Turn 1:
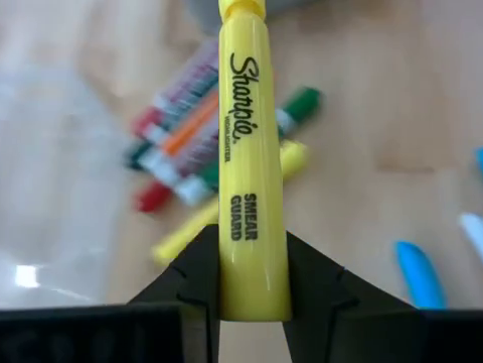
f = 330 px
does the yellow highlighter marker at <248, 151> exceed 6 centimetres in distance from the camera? yep
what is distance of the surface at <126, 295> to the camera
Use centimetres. 22.7 centimetres
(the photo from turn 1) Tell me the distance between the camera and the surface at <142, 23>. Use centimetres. 32.8 centimetres
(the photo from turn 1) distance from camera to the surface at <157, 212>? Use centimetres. 24.4 centimetres
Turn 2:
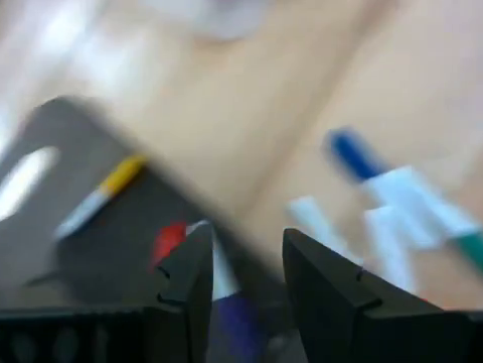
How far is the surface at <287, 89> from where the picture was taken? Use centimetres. 23.5 centimetres
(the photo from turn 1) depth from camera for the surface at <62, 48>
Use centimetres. 35.0 centimetres
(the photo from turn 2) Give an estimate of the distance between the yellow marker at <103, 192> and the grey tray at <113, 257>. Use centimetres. 5.1 centimetres
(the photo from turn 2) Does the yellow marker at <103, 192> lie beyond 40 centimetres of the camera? nope
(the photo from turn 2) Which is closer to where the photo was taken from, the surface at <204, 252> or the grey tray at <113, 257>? the surface at <204, 252>
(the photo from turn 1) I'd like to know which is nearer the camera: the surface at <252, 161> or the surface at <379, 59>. the surface at <252, 161>
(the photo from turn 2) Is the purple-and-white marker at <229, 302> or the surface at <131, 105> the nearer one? the purple-and-white marker at <229, 302>
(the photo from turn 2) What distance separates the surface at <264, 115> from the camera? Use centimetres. 23.5 centimetres
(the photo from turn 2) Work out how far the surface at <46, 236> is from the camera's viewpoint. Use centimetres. 25.5 centimetres
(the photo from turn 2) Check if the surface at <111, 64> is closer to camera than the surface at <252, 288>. nope
